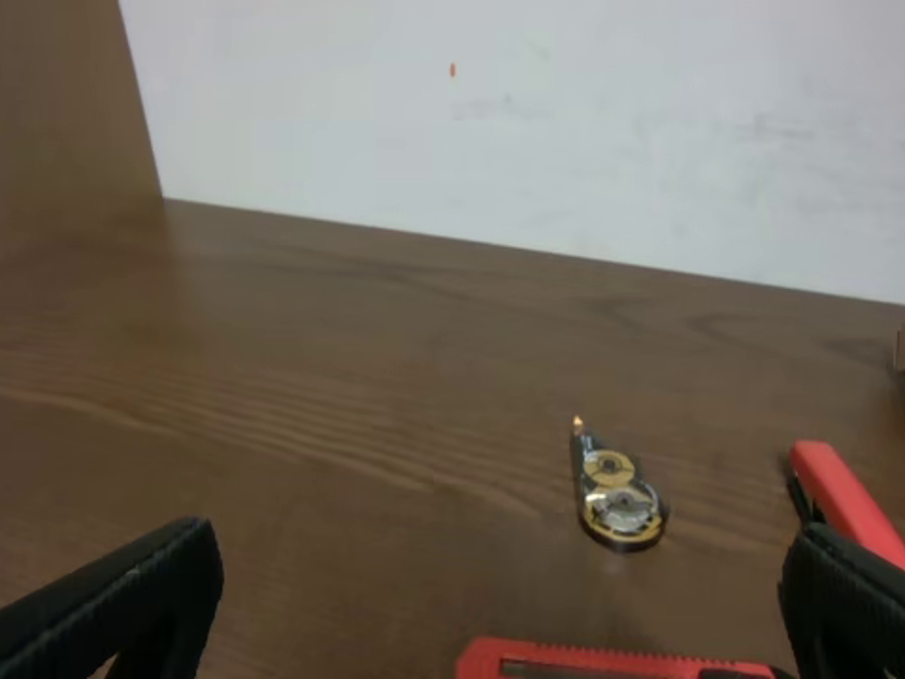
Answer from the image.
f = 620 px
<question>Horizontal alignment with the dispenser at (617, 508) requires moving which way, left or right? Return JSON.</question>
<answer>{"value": "right"}</answer>
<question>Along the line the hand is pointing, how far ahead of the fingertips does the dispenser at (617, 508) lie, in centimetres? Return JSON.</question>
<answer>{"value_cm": 17.7}</answer>
